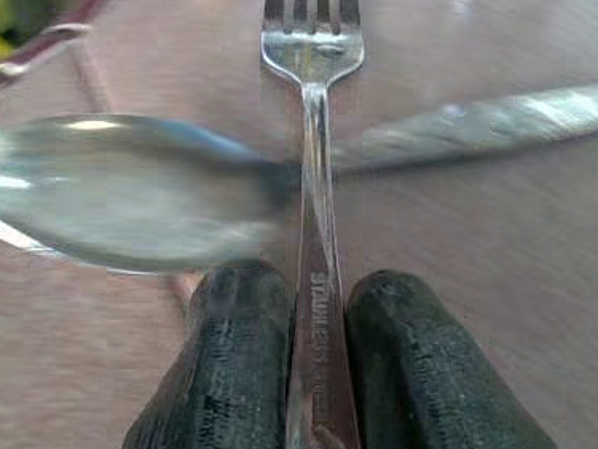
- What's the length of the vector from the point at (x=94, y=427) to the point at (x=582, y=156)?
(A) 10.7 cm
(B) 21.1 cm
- (A) 10.7 cm
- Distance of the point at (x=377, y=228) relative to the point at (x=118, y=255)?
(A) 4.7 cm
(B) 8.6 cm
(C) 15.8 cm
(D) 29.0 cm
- (A) 4.7 cm
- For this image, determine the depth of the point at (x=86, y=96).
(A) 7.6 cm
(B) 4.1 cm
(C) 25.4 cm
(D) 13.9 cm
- (D) 13.9 cm
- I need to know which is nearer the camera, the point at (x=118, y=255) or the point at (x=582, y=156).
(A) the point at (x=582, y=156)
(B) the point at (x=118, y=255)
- (B) the point at (x=118, y=255)
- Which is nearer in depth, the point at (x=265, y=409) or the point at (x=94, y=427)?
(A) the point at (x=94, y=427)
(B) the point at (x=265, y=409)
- (B) the point at (x=265, y=409)
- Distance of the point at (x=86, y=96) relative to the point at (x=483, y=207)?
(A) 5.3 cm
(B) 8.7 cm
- (B) 8.7 cm
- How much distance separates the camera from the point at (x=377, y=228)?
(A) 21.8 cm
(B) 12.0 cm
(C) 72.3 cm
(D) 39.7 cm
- (B) 12.0 cm
